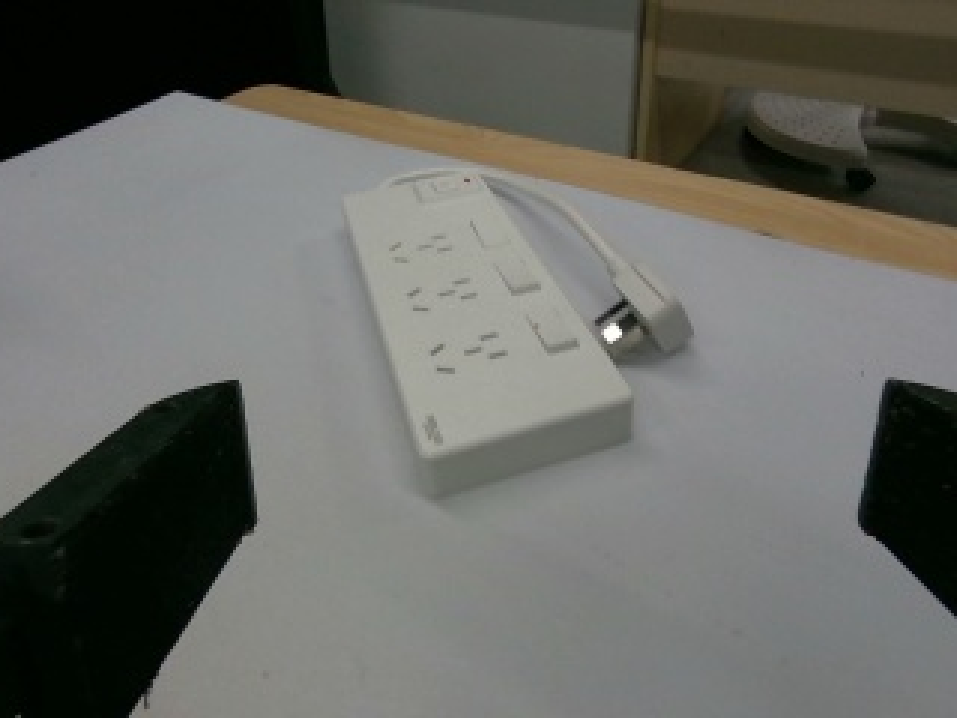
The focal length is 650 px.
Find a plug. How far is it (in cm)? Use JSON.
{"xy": [647, 321], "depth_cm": 28.1}
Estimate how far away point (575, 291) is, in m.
0.347
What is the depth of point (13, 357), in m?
0.333
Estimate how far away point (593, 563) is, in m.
0.225
